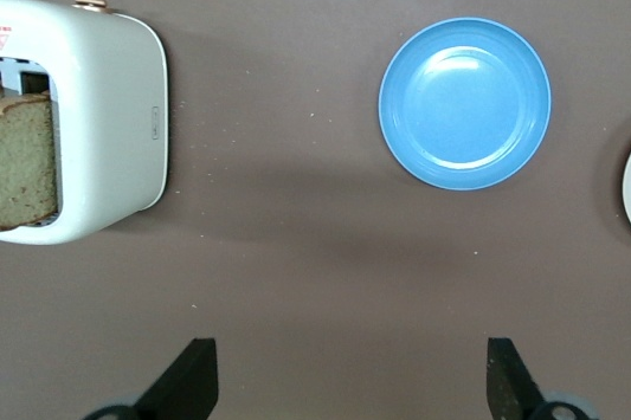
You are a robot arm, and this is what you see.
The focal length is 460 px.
Prompt: To push the toaster out of the shot without it ever being centred, should the camera turn right or left?
A. right
B. left
Response: A

Prompt: When the gripper slides sideways to push the toaster, which side of the gripper leads, left or right, from the camera's view?
A. left
B. right
Response: A

